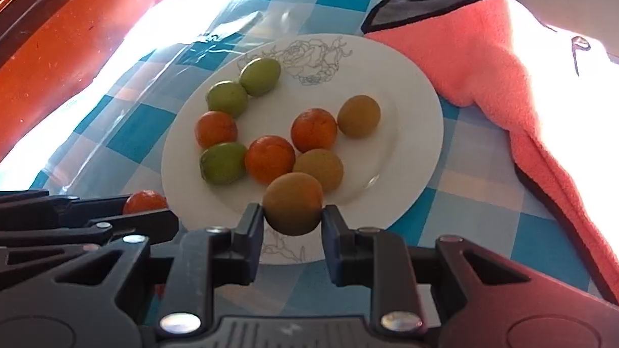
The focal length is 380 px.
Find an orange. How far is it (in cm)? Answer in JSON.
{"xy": [271, 155], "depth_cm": 23.6}
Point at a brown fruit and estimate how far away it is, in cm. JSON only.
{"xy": [321, 164], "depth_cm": 22.3}
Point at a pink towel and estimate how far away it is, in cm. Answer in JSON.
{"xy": [596, 132], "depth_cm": 18.0}
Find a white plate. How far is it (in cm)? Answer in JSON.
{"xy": [389, 167], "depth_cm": 22.8}
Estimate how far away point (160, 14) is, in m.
0.466
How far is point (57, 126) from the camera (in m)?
0.379
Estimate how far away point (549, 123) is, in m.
0.181
